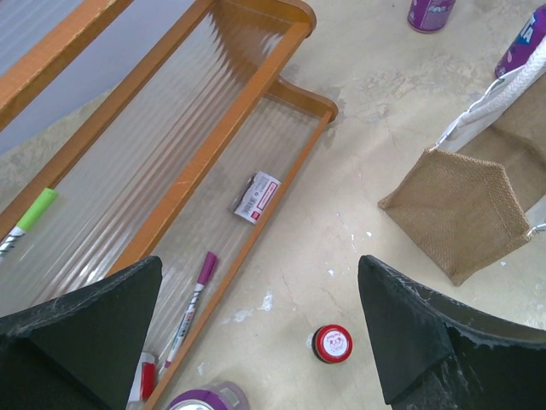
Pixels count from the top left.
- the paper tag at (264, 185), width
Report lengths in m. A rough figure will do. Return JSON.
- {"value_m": 0.03}
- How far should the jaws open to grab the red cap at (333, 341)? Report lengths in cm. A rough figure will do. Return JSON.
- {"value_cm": 4}
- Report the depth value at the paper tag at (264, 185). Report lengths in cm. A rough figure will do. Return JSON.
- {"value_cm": 45}
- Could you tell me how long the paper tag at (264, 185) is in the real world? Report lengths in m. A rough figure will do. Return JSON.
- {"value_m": 0.07}
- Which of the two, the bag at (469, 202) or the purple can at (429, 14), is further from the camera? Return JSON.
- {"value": "purple can"}
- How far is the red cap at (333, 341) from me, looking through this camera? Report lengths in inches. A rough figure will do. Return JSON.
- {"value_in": 13}
